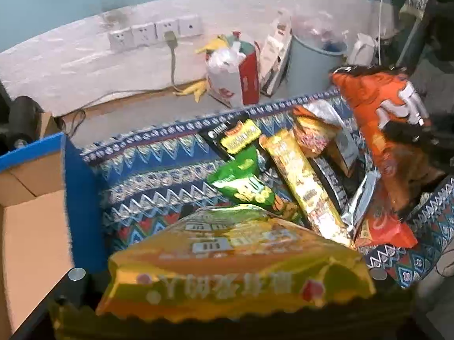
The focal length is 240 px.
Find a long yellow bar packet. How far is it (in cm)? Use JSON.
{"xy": [300, 183], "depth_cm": 31.0}
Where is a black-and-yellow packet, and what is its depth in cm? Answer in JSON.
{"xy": [237, 136], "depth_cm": 36.6}
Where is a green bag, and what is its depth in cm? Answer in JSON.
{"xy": [247, 185], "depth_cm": 28.5}
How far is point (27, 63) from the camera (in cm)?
62.1
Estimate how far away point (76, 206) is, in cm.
22.4
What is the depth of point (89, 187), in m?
0.295
